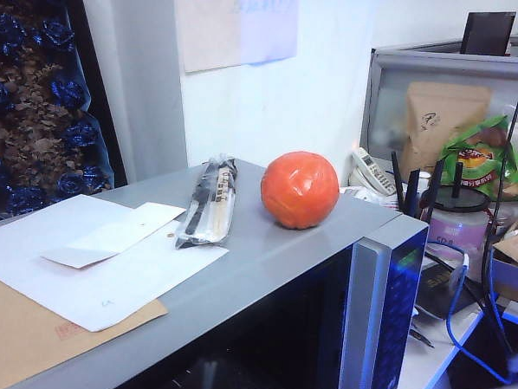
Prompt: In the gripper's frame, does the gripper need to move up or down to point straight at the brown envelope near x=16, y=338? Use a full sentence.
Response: To aim directly at the brown envelope near x=16, y=338, the end effector must shift, in its own frame, down.

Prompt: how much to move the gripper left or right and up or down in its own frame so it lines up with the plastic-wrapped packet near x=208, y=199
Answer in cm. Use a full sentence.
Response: The in-plane displacement from the gripper axis to the plastic-wrapped packet near x=208, y=199 amounts to 4 centimeters to the left and 12 centimeters down.

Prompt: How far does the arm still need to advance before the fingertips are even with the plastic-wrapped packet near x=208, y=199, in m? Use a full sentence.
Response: The approach-axis offset between the TCP and the plastic-wrapped packet near x=208, y=199 is 0.32 meters.

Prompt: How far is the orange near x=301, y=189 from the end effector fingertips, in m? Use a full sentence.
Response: The Euclidean distance from the gripper fingertips to the orange near x=301, y=189 is 0.27 meters.

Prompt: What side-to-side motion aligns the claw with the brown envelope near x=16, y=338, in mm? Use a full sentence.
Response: I need to move sideways to line up with the brown envelope near x=16, y=338, and the move is 141 millimeters to the left.

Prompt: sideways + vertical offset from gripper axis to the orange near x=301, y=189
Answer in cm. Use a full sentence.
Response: The alignment correction needed for the orange near x=301, y=189 in the end effector's frame is 5 centimeters to the right and 8 centimeters down.

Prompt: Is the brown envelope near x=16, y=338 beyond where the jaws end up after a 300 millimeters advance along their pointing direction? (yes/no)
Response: no

